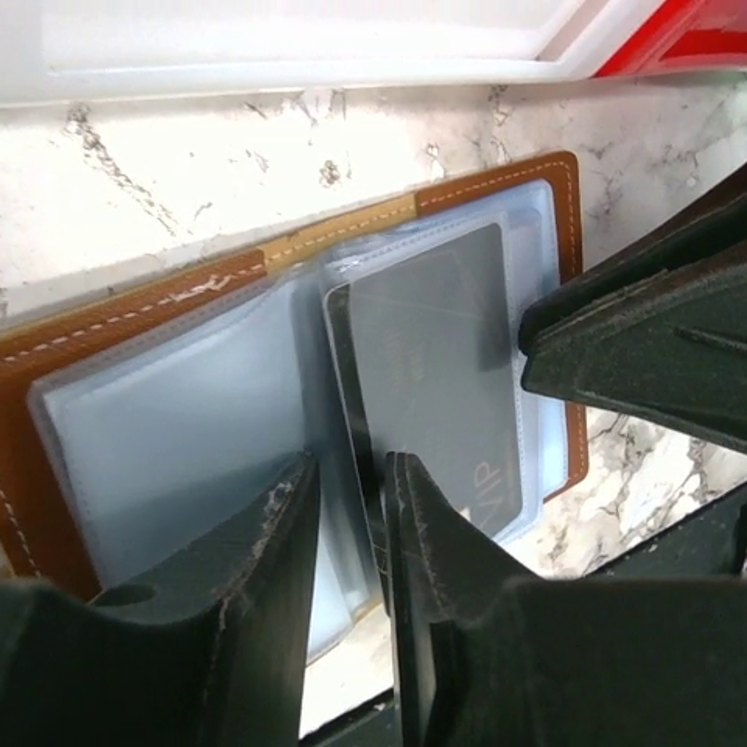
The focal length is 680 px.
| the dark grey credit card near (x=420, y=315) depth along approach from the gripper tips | 2.8 cm |
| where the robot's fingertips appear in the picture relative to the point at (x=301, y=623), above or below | above |
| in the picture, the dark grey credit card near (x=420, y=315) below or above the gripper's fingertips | above |
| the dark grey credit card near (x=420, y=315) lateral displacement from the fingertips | right by 1.5 cm |
